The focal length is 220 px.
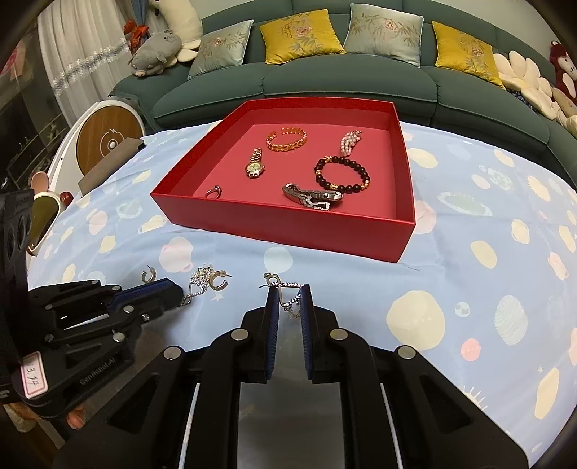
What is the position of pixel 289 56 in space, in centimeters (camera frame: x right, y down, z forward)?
(0.4, -89.5, 85.3)

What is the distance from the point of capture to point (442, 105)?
0.579 meters

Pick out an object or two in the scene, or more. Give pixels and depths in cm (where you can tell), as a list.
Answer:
- red box (289, 231): 16.9 cm
- ring (215, 189)
- matching earring (285, 289)

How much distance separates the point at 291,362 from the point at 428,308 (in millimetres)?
105

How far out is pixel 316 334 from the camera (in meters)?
0.080

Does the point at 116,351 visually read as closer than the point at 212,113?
Yes

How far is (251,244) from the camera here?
19.3cm

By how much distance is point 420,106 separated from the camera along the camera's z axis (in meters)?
0.625

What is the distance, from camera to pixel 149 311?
4.80 inches

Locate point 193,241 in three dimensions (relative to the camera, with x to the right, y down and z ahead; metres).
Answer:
(-0.094, 0.008, 0.205)

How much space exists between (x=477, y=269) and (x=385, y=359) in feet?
0.487

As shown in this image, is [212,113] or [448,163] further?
[212,113]

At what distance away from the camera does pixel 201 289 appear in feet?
0.572

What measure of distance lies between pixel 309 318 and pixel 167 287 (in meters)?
0.116

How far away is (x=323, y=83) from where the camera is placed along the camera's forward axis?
0.685 m

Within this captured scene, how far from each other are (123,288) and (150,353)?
0.087 metres

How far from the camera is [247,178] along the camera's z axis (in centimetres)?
25.7

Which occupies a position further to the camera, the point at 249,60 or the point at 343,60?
the point at 249,60
